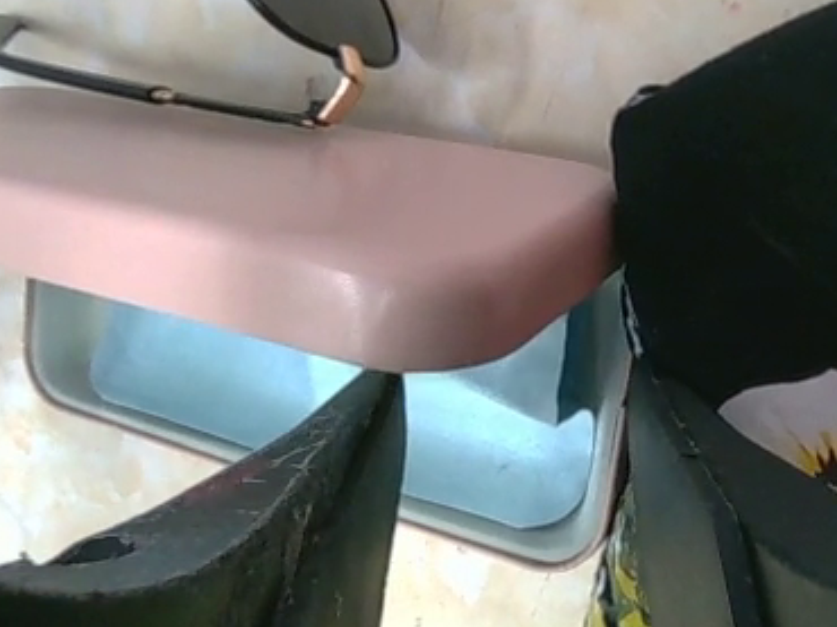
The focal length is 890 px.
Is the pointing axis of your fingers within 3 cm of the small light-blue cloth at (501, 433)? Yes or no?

no

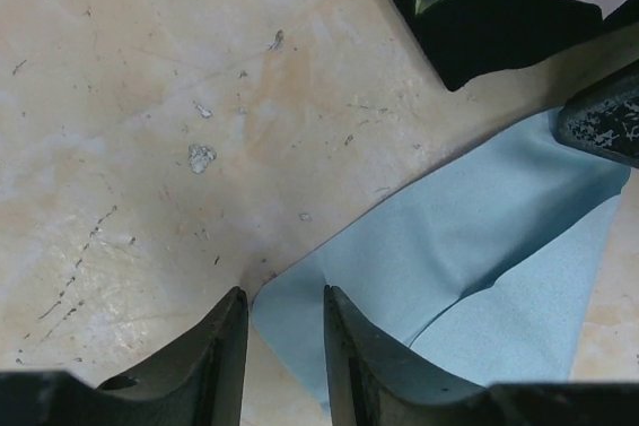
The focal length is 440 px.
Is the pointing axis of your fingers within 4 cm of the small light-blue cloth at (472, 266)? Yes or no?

no

